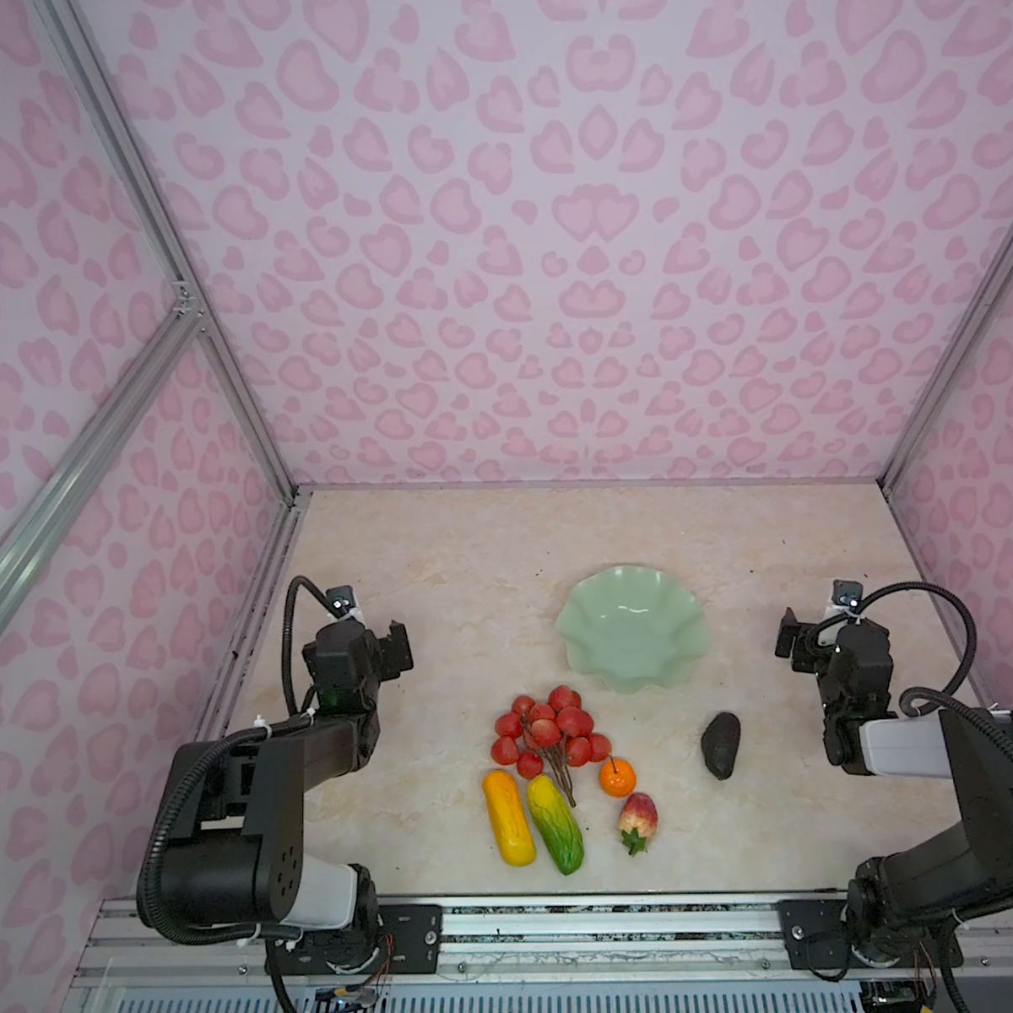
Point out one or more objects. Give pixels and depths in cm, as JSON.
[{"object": "aluminium frame diagonal bar", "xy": [182, 316], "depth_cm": 91.4}, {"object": "aluminium base rail", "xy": [416, 956], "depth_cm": 73.6}]
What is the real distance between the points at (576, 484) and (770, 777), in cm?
63.1
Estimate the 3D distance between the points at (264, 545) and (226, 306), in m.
0.44
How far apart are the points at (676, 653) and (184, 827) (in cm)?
70.5
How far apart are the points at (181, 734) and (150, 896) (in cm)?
62.9
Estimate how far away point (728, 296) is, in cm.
98.3
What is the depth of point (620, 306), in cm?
99.6
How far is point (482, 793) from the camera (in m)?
0.84
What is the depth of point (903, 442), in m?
1.19
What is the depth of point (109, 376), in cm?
80.3
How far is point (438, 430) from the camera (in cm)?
117.5
